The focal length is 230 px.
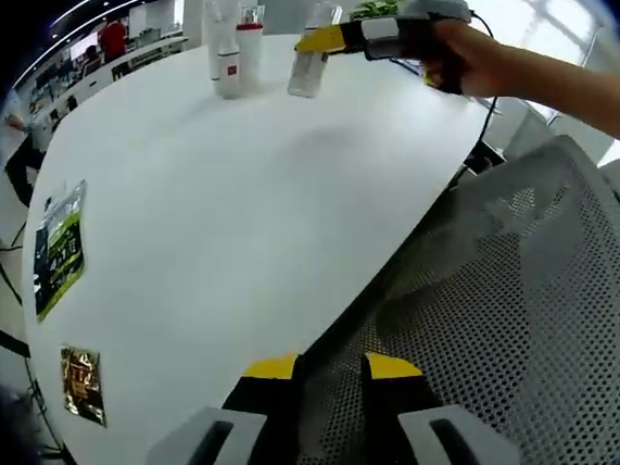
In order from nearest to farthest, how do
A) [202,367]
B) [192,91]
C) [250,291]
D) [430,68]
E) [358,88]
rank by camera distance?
[202,367], [250,291], [430,68], [192,91], [358,88]

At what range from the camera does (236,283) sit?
6.02 inches

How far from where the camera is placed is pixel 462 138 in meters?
0.36

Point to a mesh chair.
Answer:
[515, 334]

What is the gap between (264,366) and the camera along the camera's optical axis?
0.09m

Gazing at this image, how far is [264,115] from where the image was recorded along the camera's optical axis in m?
0.29

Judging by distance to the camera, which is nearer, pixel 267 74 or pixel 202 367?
pixel 202 367

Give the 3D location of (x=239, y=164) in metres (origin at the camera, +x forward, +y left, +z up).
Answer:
(0.222, 0.073, 0.070)

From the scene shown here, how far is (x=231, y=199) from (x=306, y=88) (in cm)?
13.8

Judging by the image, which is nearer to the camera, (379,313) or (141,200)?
(379,313)

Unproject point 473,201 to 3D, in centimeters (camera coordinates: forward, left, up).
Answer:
(19.2, -16.8, 3.6)

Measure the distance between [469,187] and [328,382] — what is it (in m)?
0.24

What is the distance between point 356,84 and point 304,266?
45.0 centimetres

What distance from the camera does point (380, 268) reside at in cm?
17.2

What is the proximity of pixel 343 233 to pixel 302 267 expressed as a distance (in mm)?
47

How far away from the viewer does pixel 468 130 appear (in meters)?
0.40

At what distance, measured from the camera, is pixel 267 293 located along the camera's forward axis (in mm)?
151

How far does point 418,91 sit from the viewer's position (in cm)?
49.7
